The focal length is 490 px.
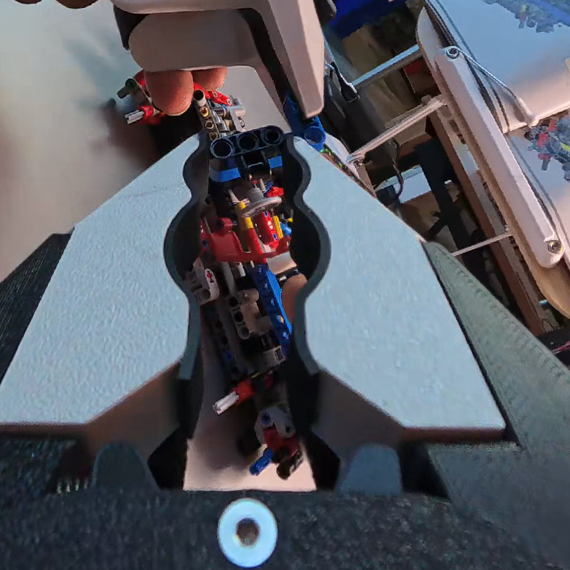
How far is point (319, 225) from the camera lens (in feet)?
0.325

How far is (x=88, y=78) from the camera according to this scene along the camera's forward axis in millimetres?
238

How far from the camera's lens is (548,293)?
438 millimetres

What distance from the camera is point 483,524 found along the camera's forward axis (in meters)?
0.058

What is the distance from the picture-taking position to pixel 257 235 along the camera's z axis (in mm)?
256

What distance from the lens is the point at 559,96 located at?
0.419 meters

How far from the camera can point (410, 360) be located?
0.077 m

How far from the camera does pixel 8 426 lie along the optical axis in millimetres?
66
